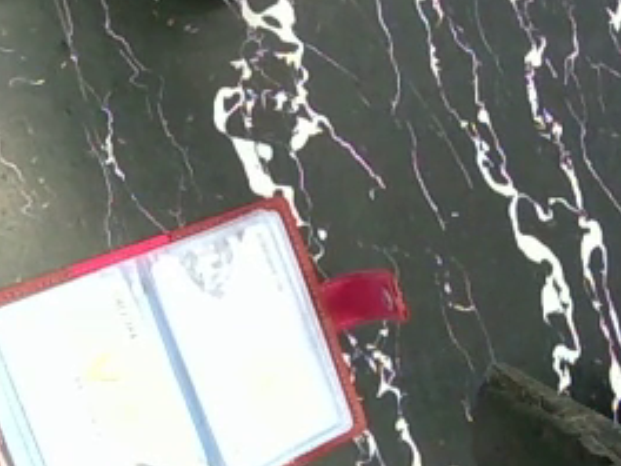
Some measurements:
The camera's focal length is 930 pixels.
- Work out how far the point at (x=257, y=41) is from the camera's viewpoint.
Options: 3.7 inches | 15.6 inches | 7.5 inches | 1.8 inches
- 15.6 inches
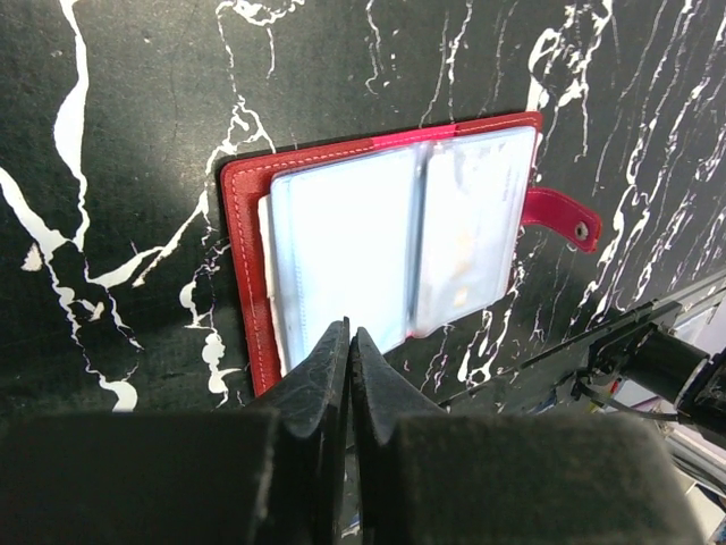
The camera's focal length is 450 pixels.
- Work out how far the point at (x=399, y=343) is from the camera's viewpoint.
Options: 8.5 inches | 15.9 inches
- 8.5 inches
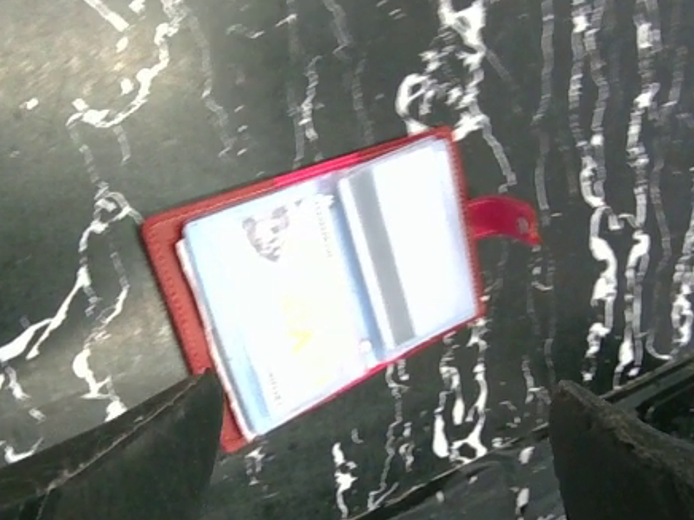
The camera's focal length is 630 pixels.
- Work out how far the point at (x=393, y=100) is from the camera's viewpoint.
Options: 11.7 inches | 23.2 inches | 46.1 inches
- 11.7 inches
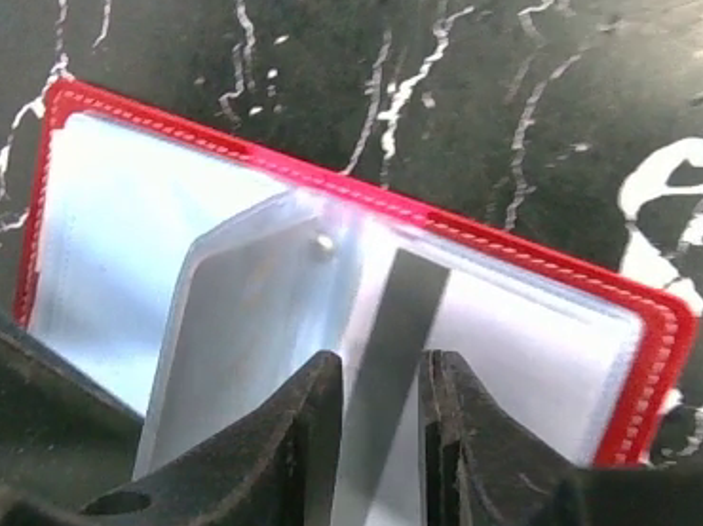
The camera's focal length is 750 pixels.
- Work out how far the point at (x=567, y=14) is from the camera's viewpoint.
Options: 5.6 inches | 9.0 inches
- 5.6 inches
